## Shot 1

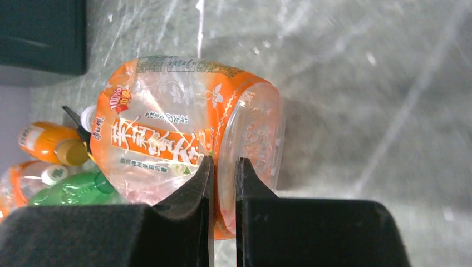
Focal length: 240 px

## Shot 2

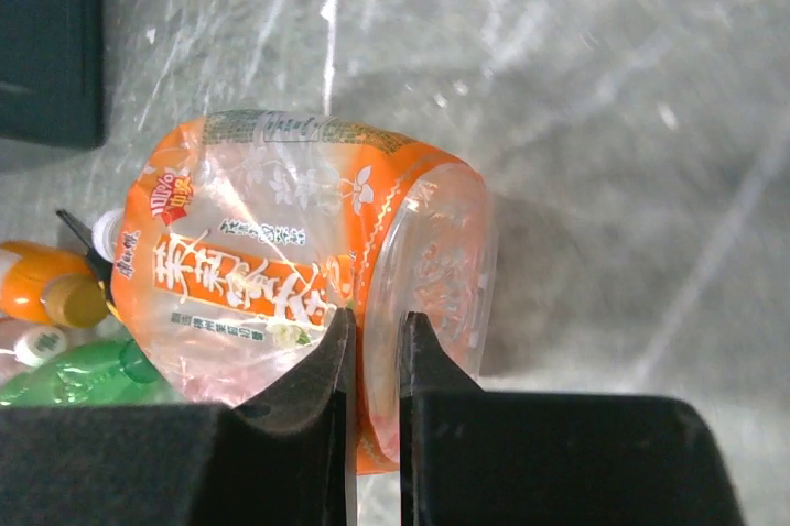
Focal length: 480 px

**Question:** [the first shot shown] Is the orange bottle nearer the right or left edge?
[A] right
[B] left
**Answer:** B

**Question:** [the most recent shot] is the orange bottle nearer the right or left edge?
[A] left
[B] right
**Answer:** A

